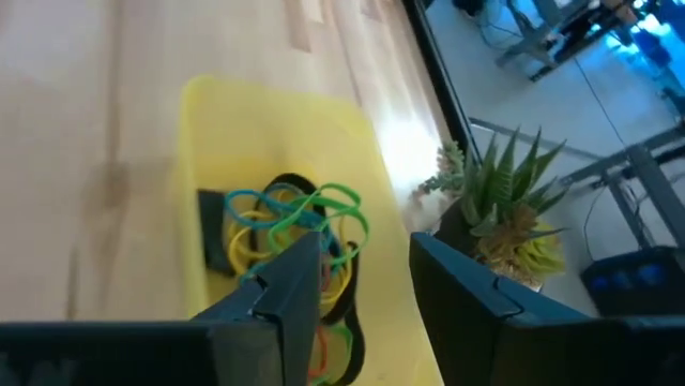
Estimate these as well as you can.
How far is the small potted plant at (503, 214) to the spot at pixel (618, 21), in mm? 3500 millimetres.
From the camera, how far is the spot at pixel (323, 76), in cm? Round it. 35 centimetres.
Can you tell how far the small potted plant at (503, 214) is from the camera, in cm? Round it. 25 centimetres.
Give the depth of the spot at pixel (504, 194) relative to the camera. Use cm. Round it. 25 centimetres.
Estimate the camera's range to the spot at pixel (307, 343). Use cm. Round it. 9 centimetres.
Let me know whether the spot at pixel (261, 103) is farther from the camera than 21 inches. No.
